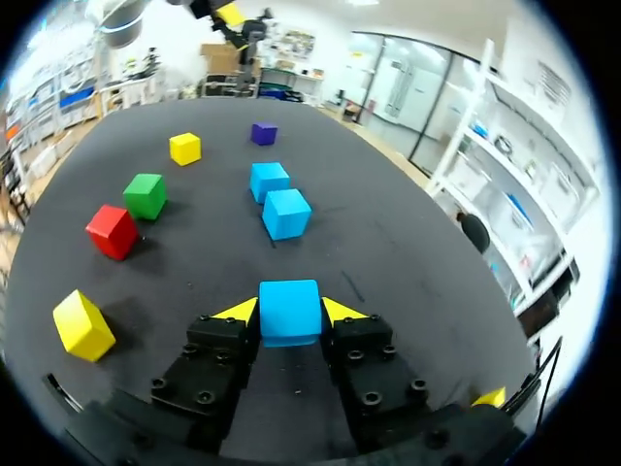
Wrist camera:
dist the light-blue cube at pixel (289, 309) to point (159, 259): 4.4 inches
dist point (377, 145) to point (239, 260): 140.5 inches
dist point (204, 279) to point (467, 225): 49.4 inches
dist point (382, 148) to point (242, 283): 139.1 inches
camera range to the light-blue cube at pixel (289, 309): 3.6 inches
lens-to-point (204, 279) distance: 5.2 inches
